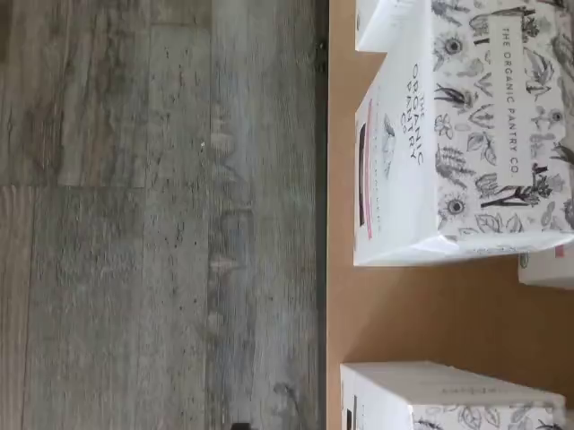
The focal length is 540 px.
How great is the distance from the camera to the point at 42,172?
18.22 inches

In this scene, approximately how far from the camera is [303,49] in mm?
483

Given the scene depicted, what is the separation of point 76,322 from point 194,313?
96 millimetres

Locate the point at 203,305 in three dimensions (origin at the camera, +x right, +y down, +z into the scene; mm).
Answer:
(-78, 68, 458)

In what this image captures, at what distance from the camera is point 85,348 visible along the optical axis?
0.447 m

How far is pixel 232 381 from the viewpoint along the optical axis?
1.483 feet

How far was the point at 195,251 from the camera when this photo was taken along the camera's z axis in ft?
1.519

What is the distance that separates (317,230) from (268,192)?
5.5cm

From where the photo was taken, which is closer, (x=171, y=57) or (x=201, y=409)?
(x=201, y=409)

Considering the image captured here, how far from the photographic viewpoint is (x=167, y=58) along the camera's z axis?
47.9 centimetres

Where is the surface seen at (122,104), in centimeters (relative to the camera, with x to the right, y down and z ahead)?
(-15.0, -10.5, 47.3)

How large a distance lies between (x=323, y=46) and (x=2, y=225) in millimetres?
314

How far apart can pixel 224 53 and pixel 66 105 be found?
0.144 meters

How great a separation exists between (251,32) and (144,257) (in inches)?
8.62

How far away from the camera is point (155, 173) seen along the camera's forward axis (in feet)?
1.536

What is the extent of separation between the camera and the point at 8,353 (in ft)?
1.454

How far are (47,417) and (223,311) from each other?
0.163 m

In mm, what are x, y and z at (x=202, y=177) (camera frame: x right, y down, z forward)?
(-80, -41, 469)

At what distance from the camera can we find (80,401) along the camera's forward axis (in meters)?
0.442
